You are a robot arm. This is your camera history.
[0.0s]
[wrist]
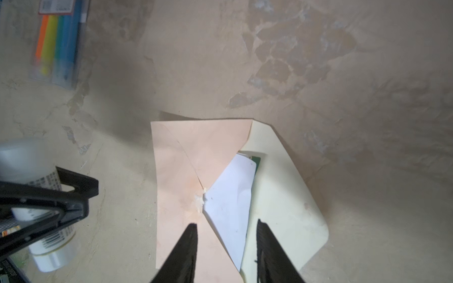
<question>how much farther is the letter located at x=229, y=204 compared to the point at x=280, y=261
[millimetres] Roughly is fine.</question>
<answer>102 millimeters</answer>
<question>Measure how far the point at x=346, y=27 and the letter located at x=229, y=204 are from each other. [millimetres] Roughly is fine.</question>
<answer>176 millimeters</answer>
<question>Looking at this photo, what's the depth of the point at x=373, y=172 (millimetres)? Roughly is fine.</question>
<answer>131 millimeters</answer>
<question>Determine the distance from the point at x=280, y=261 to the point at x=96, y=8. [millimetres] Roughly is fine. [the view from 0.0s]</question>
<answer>357 millimeters</answer>
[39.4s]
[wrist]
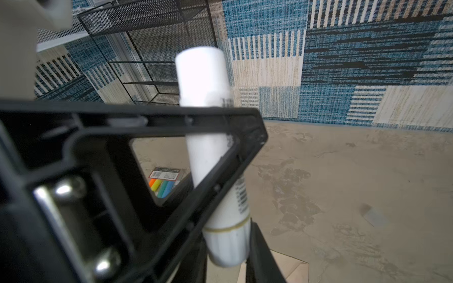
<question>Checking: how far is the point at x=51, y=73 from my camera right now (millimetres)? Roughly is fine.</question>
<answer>484 millimeters</answer>
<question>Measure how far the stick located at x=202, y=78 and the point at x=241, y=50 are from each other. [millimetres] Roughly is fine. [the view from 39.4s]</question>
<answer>501 millimeters</answer>
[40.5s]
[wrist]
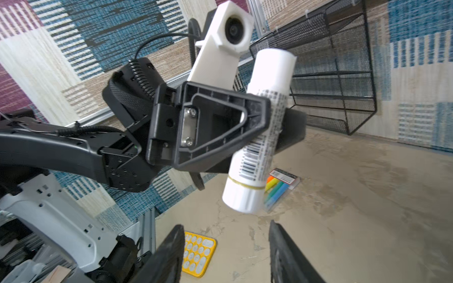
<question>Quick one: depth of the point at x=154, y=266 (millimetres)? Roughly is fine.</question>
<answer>66 millimeters</answer>
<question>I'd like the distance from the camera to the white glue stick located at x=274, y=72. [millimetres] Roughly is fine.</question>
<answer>95 millimeters</answer>
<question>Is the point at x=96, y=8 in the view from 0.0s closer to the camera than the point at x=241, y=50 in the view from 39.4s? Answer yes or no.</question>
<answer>yes</answer>
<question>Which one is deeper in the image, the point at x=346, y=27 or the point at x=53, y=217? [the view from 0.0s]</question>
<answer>the point at x=346, y=27</answer>
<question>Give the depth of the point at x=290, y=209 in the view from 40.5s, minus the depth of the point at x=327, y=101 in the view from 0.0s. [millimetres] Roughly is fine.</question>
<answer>298 millimeters</answer>
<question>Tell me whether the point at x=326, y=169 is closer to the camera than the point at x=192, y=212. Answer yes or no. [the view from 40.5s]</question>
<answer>yes</answer>
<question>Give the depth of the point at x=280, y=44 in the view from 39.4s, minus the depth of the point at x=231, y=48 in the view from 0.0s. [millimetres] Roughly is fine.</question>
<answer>293 millimeters</answer>
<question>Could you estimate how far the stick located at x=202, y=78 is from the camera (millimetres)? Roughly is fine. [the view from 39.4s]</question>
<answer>72 millimeters</answer>
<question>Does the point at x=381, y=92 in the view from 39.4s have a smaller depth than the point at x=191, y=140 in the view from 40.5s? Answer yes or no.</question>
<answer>no</answer>
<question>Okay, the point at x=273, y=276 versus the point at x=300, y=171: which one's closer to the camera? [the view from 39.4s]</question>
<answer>the point at x=273, y=276</answer>
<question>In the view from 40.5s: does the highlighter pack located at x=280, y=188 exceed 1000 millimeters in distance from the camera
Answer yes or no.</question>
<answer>no</answer>
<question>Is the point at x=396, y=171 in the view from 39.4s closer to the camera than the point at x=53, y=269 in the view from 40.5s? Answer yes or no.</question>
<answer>yes</answer>
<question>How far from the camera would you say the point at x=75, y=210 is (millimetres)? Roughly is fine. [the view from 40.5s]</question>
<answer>340 millimeters</answer>
